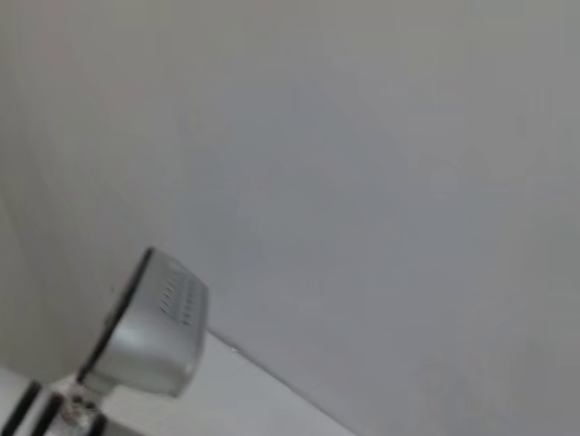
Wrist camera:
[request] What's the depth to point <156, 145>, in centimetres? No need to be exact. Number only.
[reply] 67
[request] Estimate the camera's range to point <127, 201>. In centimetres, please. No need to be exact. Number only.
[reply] 79
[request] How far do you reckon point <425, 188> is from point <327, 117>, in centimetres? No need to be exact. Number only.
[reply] 10
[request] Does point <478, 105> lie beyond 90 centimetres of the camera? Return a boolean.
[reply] False
